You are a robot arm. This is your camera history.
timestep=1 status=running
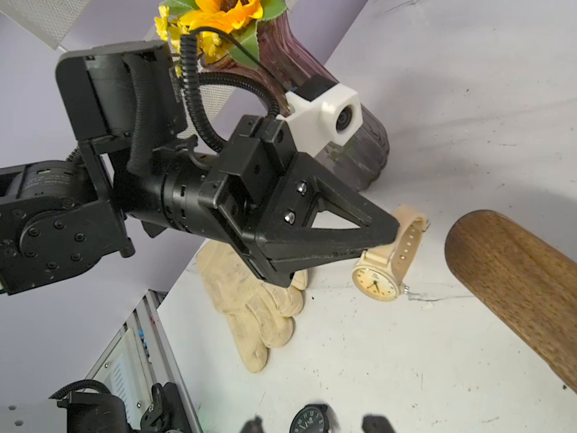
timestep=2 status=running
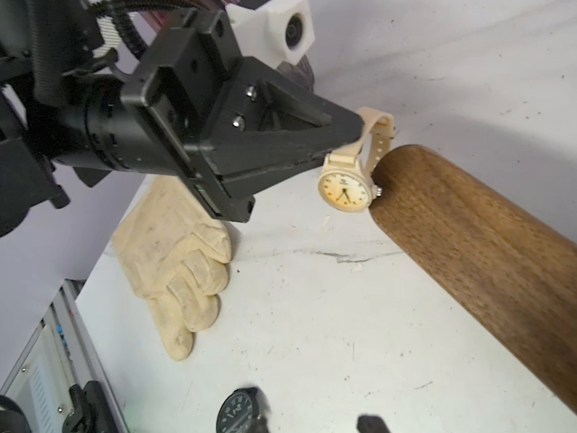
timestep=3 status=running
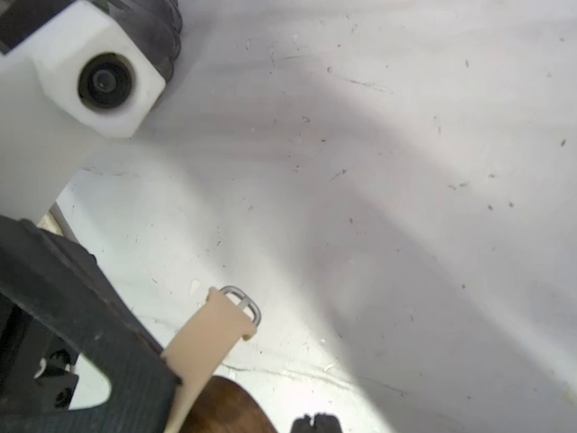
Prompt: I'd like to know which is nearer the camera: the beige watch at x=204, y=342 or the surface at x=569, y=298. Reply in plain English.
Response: Pretty sure it's the beige watch at x=204, y=342.

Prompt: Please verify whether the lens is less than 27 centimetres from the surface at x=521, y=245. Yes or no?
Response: yes

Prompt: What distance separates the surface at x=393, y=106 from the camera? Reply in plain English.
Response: 16.7 centimetres or so.

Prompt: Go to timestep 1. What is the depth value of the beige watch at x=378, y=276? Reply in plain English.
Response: The beige watch at x=378, y=276 sits about 20.2 centimetres away.

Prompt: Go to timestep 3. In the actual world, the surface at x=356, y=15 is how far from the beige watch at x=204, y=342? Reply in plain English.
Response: Roughly 16.3 centimetres in a straight line.

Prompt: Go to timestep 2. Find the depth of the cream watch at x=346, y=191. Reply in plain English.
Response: It's about 18.8 centimetres away.

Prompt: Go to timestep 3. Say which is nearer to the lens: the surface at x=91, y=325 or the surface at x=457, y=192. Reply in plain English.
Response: That's the surface at x=91, y=325.

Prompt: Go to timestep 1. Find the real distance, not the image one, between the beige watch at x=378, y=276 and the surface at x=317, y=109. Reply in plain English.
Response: Around 12.3 centimetres.

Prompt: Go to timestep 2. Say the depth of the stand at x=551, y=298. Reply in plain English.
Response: The stand at x=551, y=298 sits about 13.3 centimetres away.

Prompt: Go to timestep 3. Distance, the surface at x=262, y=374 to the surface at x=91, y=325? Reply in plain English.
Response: Around 12.0 centimetres.

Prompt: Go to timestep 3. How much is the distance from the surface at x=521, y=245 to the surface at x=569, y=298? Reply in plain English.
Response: Close to 2.4 centimetres.

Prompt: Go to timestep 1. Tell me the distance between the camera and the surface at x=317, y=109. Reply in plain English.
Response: Somewhere near 26.0 centimetres.

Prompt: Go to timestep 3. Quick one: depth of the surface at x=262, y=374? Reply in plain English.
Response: Roughly 19.2 centimetres from the viewpoint.

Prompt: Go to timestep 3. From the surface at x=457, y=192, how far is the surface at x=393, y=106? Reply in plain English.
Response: It comes to 4.8 centimetres.

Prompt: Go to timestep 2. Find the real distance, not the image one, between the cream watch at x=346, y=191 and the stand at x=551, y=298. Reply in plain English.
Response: I get 10.2 centimetres.

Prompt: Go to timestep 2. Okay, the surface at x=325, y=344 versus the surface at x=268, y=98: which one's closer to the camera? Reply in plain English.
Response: The surface at x=268, y=98 is nearer.

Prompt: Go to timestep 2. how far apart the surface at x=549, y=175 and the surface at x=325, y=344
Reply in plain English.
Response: Somewhere around 19.5 centimetres.

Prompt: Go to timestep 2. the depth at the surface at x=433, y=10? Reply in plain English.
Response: The depth is 33.2 centimetres.

